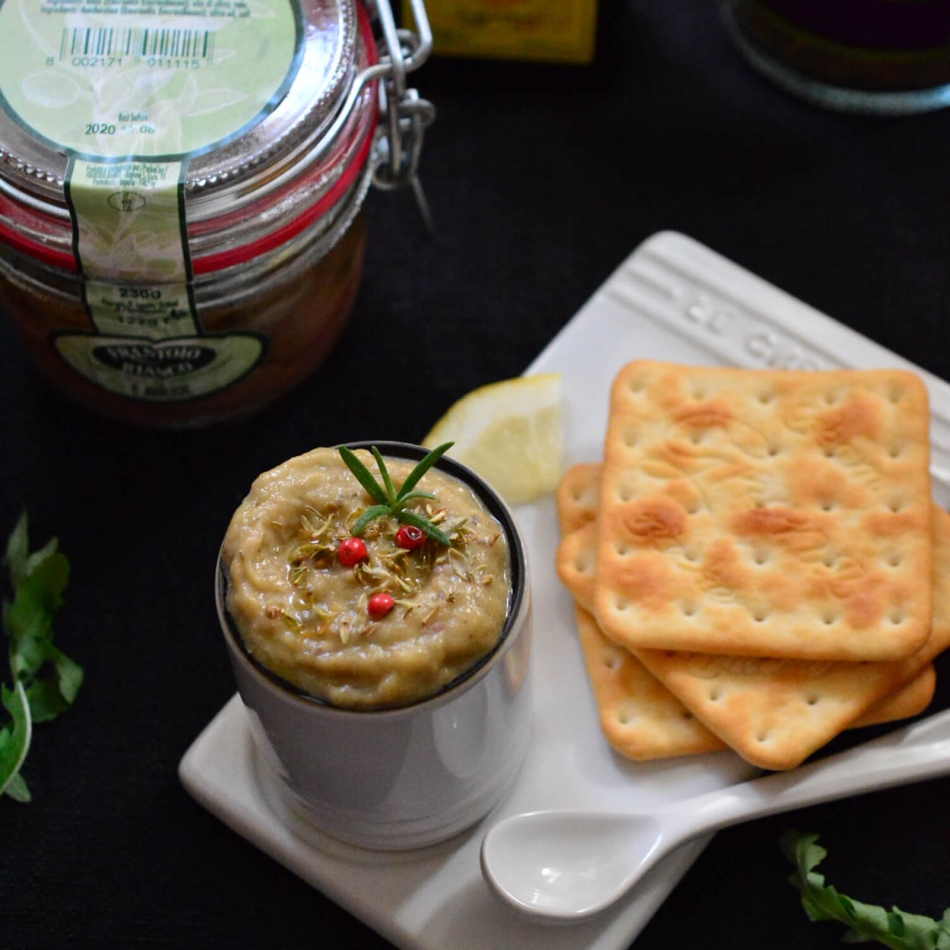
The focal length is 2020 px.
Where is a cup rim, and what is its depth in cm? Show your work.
Location: (462, 676)
Edges: (263, 682), (517, 528)
Apparent size = √((517 − 263)² + (682 − 528)²) = 297 px
Real size ≈ 5.7 cm
Distance from the camera = focal length × real size ÷ apparent size = 2020 × 5.7 ÷ 297 = 38.8 cm
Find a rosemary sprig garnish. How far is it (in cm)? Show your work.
Location: (393, 495)
Edges: (339, 451), (450, 541)
Apparent size = √((450 − 339)² + (541 − 451)²) = 143 px
Real size ≈ 2.7 cm
Distance from the camera = focal length × real size ÷ apparent size = 2020 × 2.7 ÷ 143 = 38.1 cm
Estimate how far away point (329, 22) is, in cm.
46.6
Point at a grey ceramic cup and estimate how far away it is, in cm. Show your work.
Location: (400, 744)
Edges: (298, 812), (528, 618)
Apparent size = √((528 − 298)² + (812 − 618)²) = 301 px
Real size ≈ 6.0 cm
Distance from the camera = focal length × real size ÷ apparent size = 2020 × 6.0 ÷ 301 = 40.3 cm
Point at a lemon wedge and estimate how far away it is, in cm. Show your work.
Location: (508, 435)
Edges: (445, 414), (561, 452)
Apparent size = √((561 − 445)² + (452 − 414)²) = 122 px
Real size ≈ 3.0 cm
Distance from the camera = focal length × real size ÷ apparent size = 2020 × 3.0 ÷ 122 = 49.7 cm
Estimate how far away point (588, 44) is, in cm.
58.2
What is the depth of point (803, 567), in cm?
45.0
